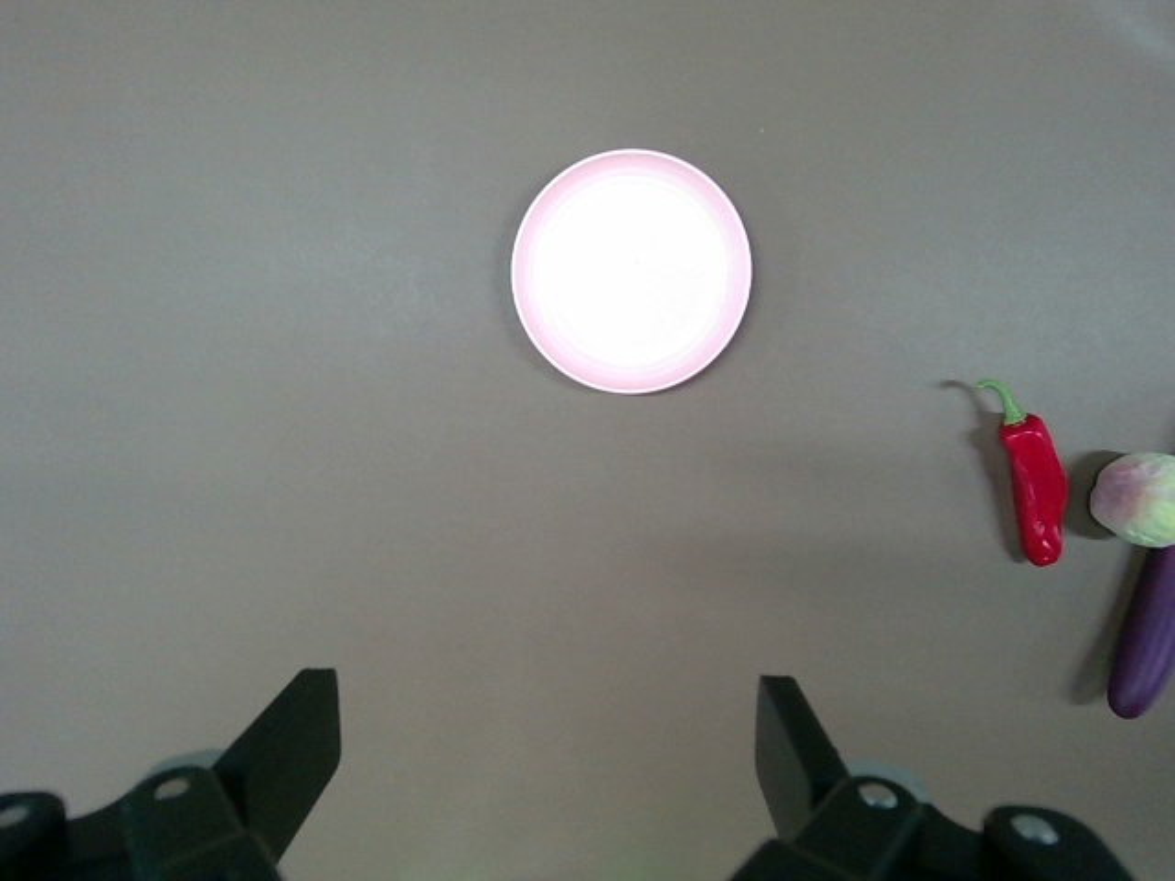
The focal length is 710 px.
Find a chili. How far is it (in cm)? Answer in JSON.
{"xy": [1036, 481], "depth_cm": 59.0}
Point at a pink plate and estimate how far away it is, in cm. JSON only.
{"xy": [632, 270], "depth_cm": 60.2}
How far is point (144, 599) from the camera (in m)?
0.660
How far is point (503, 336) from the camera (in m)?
0.619
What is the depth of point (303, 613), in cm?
65.7
